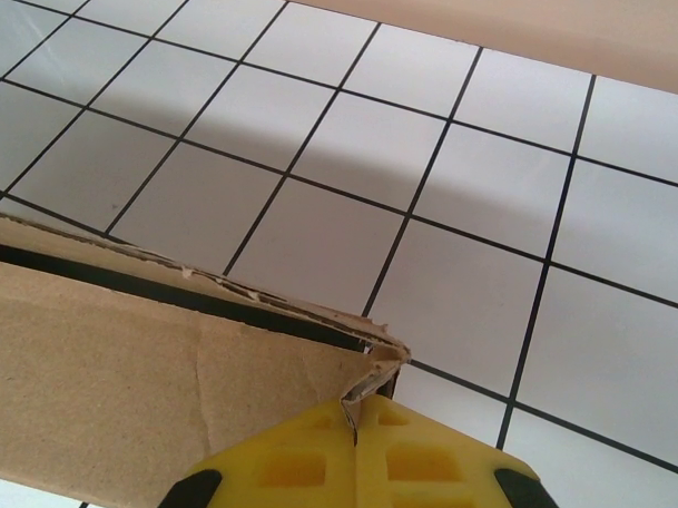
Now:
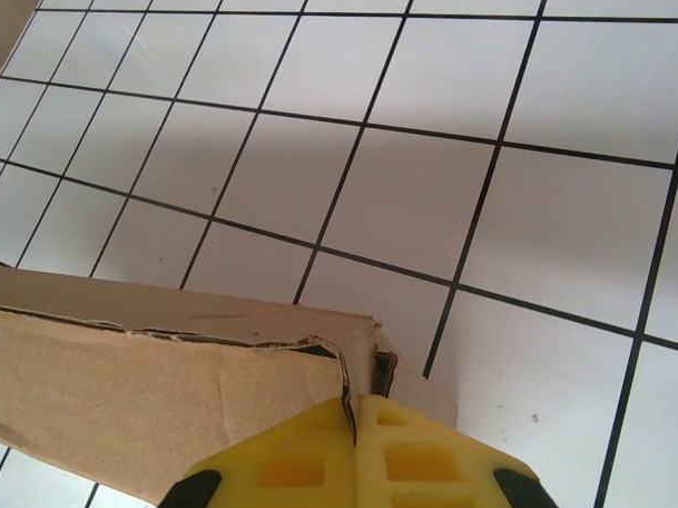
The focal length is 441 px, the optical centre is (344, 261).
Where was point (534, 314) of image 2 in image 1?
[426, 372]
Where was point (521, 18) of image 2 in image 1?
[435, 116]
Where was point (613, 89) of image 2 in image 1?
[502, 189]
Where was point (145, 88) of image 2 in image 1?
[52, 89]
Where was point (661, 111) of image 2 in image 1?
[536, 213]
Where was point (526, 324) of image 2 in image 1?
[418, 381]
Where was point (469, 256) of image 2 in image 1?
[372, 312]
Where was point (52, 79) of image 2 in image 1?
out of view
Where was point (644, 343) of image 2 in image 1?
[515, 409]
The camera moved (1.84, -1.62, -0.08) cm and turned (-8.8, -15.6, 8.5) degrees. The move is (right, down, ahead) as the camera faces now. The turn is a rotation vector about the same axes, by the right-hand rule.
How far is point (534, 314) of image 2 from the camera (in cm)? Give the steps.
Same point in image 1: (426, 372)
Lens distortion: small
Without the rotation = (426, 372) rotated by (8.8, 15.6, -8.5) degrees = (568, 286)
Shift in x = 568 - 534 = 34 px
Pixels from centre = 568 - 344 = 224 px
Depth = (focal length * move right - pixels from centre * move ahead) / shift = (441 * 1.84 - 224 * (-0.08)) / 34 = (811.44 - (-17.92)) / 34 = 829.36 / 34 = 24.4 cm
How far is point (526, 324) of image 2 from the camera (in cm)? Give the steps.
Same point in image 1: (418, 381)
Lens distortion: small
Without the rotation = (418, 381) rotated by (8.8, 15.6, -8.5) degrees = (560, 296)
Shift in x = 560 - 526 = 34 px
Pixels from centre = 560 - 344 = 216 px
Depth = (focal length * move right - pixels from centre * move ahead) / shift = (441 * 1.84 - 216 * (-0.08)) / 34 = (811.44 - (-17.28)) / 34 = 828.72 / 34 = 24.4 cm
